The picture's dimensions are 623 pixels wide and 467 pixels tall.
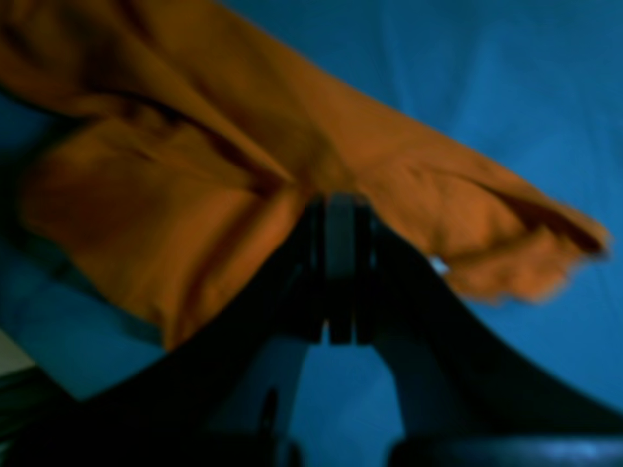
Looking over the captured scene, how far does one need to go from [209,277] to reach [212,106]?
0.113 m

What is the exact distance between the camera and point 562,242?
0.796ft

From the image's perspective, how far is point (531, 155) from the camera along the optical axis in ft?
0.824

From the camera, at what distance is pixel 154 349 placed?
0.227m

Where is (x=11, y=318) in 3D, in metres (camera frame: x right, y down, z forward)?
(-0.176, 0.050, 0.227)

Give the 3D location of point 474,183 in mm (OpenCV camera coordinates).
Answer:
(117, -36, 245)

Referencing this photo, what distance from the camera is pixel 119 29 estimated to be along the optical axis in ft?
0.800

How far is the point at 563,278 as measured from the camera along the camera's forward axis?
23.9cm

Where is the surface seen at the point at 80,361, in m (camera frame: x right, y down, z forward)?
(-0.136, 0.076, 0.225)

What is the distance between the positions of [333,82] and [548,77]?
0.172 meters

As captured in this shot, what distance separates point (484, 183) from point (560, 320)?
0.111 metres

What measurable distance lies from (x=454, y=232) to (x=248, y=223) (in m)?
0.138

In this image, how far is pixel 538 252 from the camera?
240 millimetres

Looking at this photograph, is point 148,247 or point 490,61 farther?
point 490,61

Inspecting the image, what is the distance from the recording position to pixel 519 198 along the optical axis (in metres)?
0.244

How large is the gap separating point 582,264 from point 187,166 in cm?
28.3

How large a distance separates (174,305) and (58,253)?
89 mm

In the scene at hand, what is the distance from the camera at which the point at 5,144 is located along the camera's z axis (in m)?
0.237

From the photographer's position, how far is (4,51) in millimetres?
244
